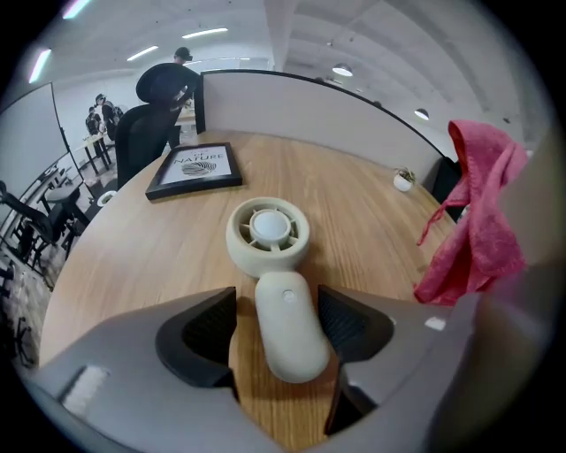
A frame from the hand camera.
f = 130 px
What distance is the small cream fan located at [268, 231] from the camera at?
99 mm
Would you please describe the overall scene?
A gripper's dark-tipped jaws are positioned around a cream-coloured handheld object on a wooden tabletop. A framed print, a small potted plant and a pink cloth are also in view. Behind the table are a low partition, office chairs, a whiteboard and a few people in a bright room.
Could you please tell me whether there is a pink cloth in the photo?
Yes, a pink cloth is visible on the right side.
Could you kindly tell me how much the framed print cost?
Sorry, the photo can't show that.
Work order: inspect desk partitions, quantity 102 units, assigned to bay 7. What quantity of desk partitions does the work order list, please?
102 units.
